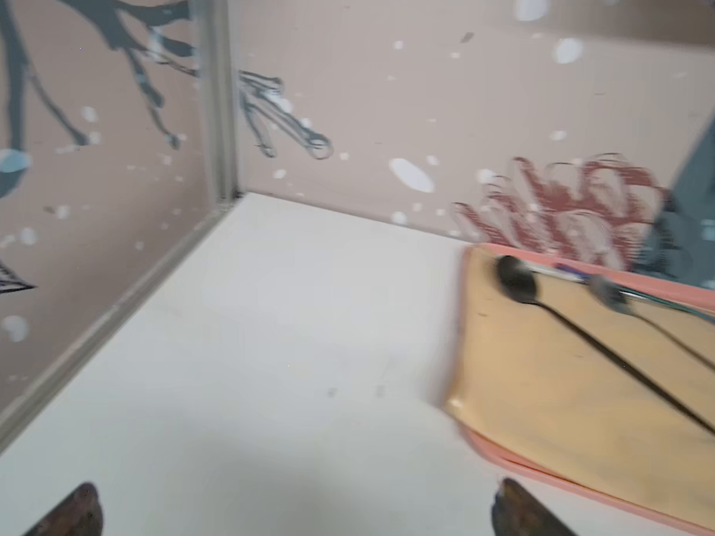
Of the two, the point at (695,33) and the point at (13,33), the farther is the point at (695,33).
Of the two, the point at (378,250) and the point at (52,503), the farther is the point at (378,250).
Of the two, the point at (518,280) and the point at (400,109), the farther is the point at (400,109).
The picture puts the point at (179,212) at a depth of 497 mm.
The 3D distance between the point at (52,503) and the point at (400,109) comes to 499 mm.
